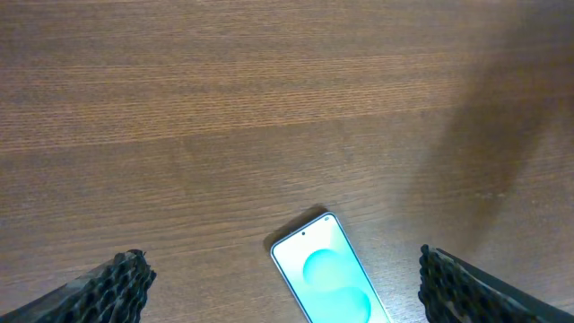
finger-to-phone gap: 18.9 cm
